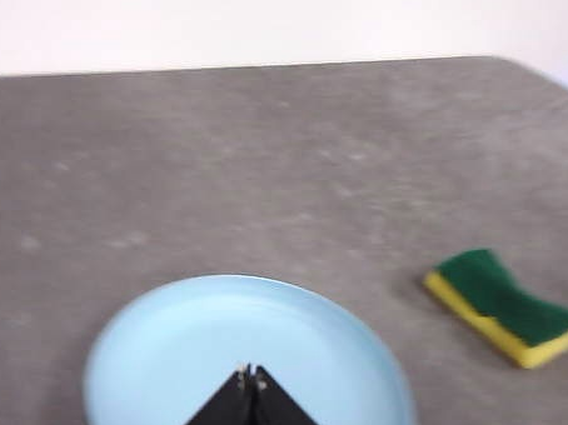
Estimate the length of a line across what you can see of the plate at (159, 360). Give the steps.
True size ≈ 20.8 cm
Edge pixels: (85, 372), (405, 381)
Apparent size = √((405 - 85)² + (381 - 372)²) = 320 px
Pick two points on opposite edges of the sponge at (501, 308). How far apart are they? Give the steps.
True size ≈ 4.6 cm
Edge pixels: (483, 334), (518, 286)
Apparent size = √((518 - 483)² + (334 - 286)²) = 59 px
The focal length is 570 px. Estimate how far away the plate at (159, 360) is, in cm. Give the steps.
Distance = focal length · true size / apparent size = 570 · 20.8 / 320 = 37.0 cm
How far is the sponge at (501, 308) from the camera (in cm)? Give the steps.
Distance = focal length · true size / apparent size = 570 · 4.6 / 59 = 44.4 cm
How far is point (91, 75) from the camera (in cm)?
74.7
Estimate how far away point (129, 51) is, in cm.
75.9
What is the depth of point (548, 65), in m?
1.150
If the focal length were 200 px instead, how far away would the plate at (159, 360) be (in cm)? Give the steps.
Distance = focal length · true size / apparent size = 200 · 20.8 / 320 = 13.0 cm
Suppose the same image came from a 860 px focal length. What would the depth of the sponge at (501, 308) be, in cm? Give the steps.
Distance = focal length · true size / apparent size = 860 · 4.6 / 59 = 67.1 cm
